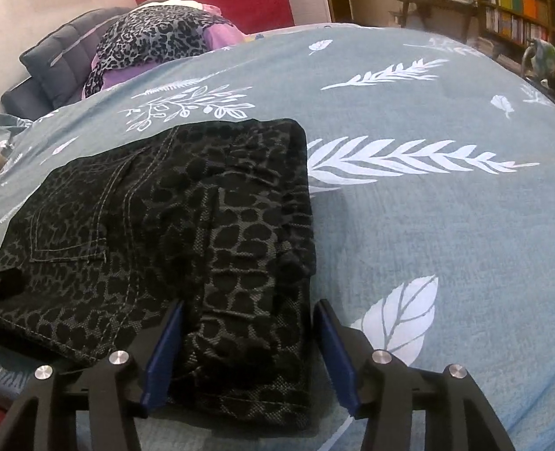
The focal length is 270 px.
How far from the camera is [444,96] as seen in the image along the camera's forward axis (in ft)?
0.979

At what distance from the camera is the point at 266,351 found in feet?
0.285

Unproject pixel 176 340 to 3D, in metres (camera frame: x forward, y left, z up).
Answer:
(0.090, 0.037, -0.043)

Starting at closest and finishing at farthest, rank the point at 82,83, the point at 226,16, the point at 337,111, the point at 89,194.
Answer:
the point at 89,194, the point at 337,111, the point at 82,83, the point at 226,16

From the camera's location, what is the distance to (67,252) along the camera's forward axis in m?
0.136

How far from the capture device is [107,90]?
0.599 metres

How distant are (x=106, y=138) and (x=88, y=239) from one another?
353mm

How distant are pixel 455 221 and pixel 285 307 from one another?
0.404ft

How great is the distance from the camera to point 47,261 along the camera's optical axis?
0.136 metres

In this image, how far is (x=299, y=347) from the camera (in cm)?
9.5

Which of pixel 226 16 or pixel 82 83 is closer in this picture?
pixel 82 83

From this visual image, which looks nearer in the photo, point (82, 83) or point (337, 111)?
point (337, 111)

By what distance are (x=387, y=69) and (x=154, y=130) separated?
1.311 feet

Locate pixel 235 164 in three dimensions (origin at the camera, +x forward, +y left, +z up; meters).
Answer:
(0.133, 0.021, 0.031)

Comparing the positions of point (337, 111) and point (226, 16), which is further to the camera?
point (226, 16)

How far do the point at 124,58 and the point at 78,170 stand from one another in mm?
1005

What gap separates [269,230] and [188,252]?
0.036 meters

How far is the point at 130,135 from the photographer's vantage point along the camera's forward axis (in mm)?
368

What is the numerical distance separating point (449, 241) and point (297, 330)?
0.344 feet

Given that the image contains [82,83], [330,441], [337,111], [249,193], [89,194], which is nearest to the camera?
[330,441]

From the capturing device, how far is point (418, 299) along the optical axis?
116mm

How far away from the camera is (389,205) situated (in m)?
0.166

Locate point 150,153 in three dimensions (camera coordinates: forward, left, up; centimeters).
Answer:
(16.5, 8.4, 5.0)
